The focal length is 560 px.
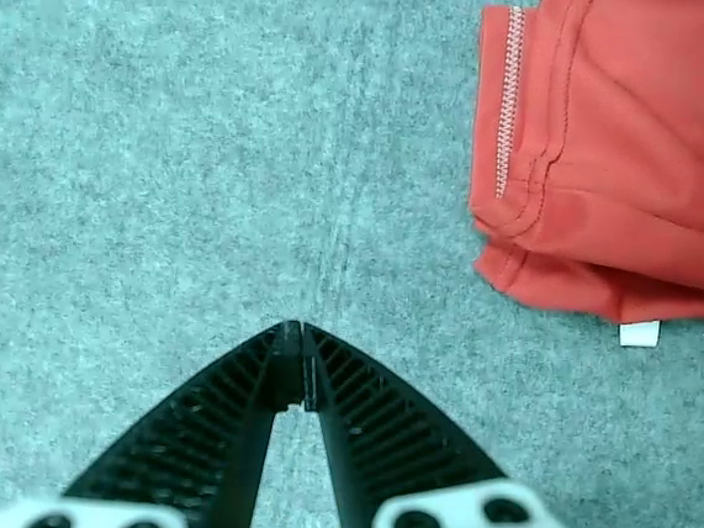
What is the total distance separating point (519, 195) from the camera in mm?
237

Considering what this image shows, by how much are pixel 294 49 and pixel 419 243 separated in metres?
0.108

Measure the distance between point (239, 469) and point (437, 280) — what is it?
6.84 inches

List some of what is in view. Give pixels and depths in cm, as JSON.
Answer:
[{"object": "small white tag", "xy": [639, 334], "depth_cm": 24.4}, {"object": "red shirt", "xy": [620, 141], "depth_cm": 22.5}]

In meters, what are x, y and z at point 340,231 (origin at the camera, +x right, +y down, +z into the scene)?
(-0.005, -0.015, 0.260)

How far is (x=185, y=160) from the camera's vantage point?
0.268 m

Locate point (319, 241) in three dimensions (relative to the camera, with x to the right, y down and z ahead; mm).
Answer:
(-15, -11, 261)

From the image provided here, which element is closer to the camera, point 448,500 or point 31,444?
point 448,500

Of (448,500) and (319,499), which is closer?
(448,500)

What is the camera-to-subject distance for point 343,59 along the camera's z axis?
25.7 cm

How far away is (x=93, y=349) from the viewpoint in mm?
278

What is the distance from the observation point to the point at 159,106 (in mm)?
269

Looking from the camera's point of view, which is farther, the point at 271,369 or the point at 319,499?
the point at 319,499

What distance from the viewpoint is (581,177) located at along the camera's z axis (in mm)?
229

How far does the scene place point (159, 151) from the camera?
270 millimetres

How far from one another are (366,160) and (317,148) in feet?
0.079

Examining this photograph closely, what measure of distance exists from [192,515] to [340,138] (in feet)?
0.672

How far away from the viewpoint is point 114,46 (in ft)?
0.885
